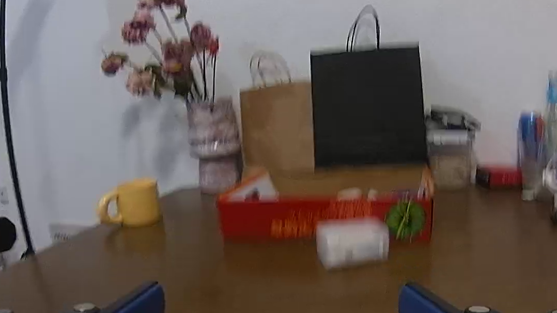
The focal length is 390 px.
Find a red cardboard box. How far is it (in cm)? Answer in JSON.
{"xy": [269, 205], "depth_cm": 57.1}
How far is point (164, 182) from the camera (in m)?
1.180
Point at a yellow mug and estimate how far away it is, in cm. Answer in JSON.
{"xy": [137, 198], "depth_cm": 73.7}
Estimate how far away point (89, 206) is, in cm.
132.6
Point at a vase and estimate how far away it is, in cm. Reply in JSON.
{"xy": [214, 128], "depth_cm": 94.7}
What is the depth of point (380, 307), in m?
0.374
